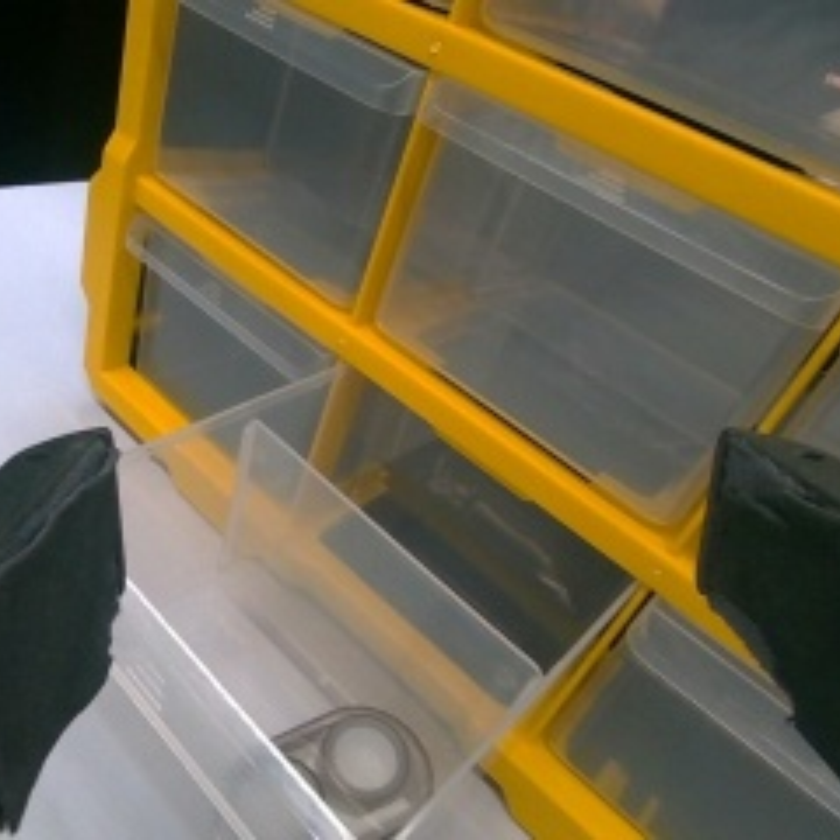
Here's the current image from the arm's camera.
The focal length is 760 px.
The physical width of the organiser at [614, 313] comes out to 11.0 cm.
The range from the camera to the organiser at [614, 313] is 19.9 cm.
